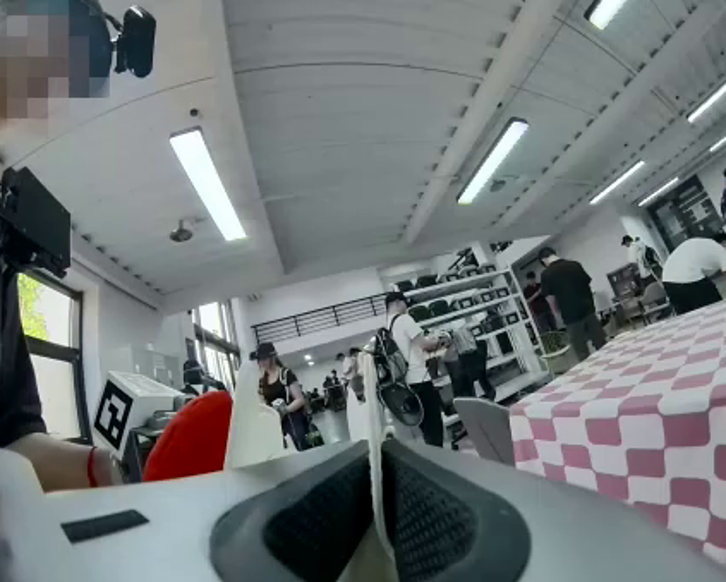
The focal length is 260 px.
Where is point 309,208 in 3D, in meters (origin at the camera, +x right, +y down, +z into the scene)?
(-0.623, -0.966, 2.975)

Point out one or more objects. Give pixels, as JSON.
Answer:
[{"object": "thin white strap", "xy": [376, 471]}]

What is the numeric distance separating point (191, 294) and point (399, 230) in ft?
11.142

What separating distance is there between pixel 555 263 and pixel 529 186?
84.44 inches

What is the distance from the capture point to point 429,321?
346.8 cm

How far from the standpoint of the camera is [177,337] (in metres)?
3.961

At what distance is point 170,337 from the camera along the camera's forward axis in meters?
3.752

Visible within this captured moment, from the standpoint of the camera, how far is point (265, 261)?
3753 mm

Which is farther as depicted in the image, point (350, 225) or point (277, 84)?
point (350, 225)

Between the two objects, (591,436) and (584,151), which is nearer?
(591,436)

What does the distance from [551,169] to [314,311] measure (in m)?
5.514

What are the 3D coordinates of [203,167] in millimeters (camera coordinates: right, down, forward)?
(-1094, -861, 1575)

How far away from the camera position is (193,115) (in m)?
1.506

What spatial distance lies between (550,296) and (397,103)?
7.683 feet

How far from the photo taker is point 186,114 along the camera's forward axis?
1.473 metres

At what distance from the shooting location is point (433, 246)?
4492mm

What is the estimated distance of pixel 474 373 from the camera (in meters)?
2.401

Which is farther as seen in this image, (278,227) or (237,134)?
(278,227)
